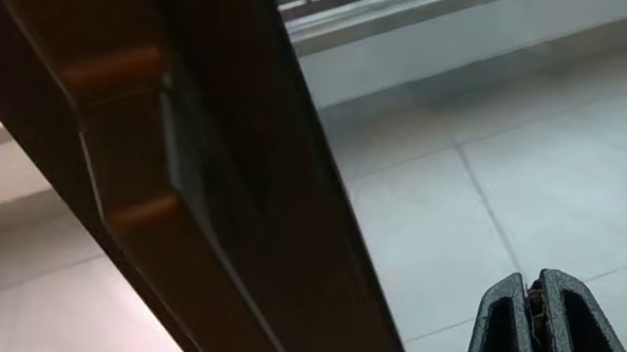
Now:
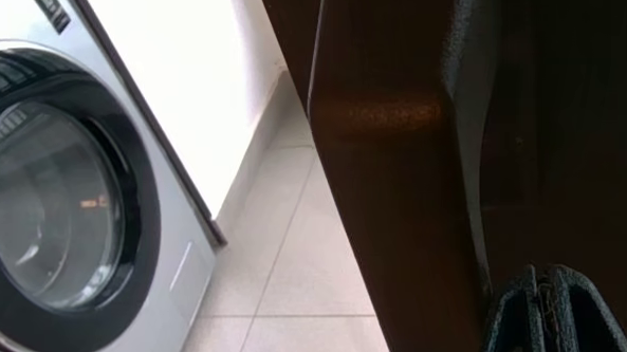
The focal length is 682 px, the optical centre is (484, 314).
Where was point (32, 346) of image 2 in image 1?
out of view
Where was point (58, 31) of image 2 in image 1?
out of view
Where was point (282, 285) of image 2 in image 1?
out of view
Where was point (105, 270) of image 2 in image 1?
out of view
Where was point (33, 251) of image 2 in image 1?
out of view
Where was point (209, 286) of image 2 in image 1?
out of view
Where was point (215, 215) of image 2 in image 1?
out of view
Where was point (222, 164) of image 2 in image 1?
out of view
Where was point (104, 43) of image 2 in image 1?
out of view
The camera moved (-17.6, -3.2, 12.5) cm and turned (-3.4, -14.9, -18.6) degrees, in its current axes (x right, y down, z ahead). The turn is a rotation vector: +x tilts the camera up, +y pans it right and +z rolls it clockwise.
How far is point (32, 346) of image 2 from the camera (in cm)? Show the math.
Match in image 1: out of view, so can't triangulate
Estimated depth ≈ 100.6 cm
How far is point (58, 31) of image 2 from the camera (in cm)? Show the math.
Match in image 1: out of view, so can't triangulate
Estimated depth ≈ 103.7 cm
